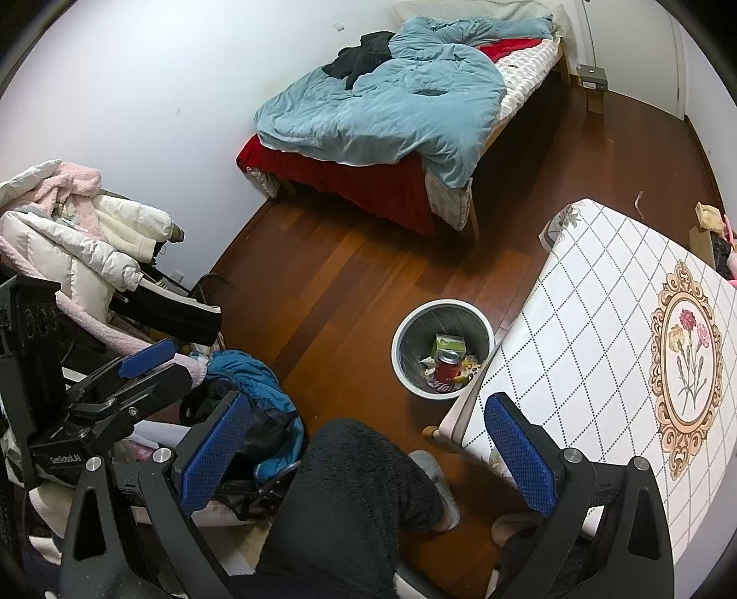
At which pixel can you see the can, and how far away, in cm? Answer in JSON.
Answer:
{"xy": [446, 366], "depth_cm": 71.6}

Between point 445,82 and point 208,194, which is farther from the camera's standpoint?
point 208,194

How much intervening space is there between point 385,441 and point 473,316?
14.24 inches

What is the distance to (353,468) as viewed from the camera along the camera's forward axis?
396 millimetres

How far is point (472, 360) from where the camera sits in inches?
31.25

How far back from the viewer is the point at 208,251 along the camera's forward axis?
1732 millimetres

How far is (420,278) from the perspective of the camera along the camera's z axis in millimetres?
1090

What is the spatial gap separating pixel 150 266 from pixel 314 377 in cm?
92.7

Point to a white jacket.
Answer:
(87, 238)

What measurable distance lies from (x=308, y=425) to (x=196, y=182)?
1.601 m

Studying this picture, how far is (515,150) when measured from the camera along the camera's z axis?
1176mm

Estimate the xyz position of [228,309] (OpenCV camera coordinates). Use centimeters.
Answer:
(-83.5, -2.3, 157.0)

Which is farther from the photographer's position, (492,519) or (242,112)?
(242,112)

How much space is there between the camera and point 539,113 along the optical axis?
1239 millimetres

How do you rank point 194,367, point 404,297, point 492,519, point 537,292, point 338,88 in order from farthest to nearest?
point 338,88 > point 404,297 > point 194,367 > point 492,519 > point 537,292

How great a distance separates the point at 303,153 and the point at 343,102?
1.061 ft

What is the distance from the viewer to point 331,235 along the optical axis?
1.439m

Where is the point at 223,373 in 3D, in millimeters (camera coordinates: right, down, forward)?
(-534, 225, 948)

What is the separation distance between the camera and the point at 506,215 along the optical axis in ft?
3.412
